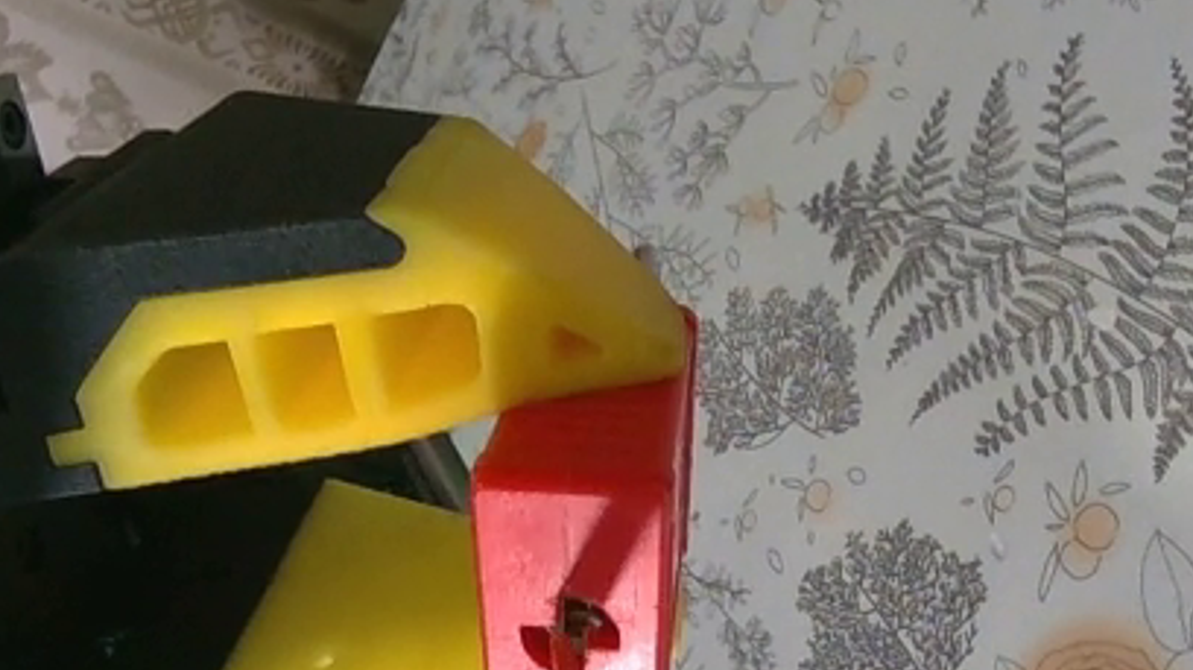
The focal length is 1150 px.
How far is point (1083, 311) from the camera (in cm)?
26.6
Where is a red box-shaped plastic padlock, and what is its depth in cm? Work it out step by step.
Location: (586, 475)
Endpoints: (476, 529), (686, 540)
Size in the image = √((686 − 476)² + (540 − 529)²) = 210 px
Real size ≈ 2.1 cm
Depth = focal length × real size / size in the image = 1150 × 2.1 / 210 = 11.5 cm
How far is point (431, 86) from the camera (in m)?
0.536
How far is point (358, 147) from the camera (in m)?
0.125
